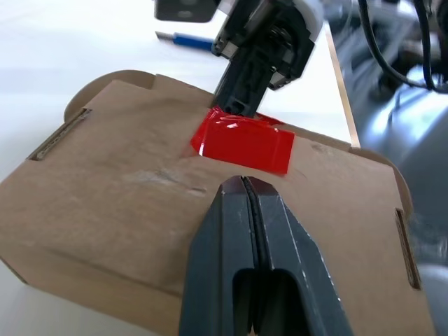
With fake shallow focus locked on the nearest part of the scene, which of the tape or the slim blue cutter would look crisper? the tape
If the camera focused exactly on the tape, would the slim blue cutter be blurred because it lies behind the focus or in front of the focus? behind the focus
